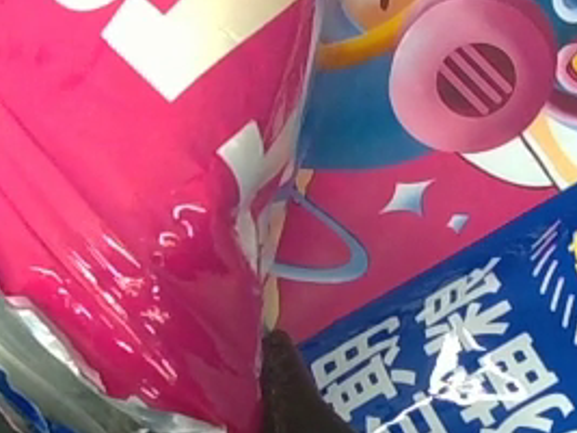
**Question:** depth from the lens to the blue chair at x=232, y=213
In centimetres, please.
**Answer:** The camera can't see the blue chair from here.

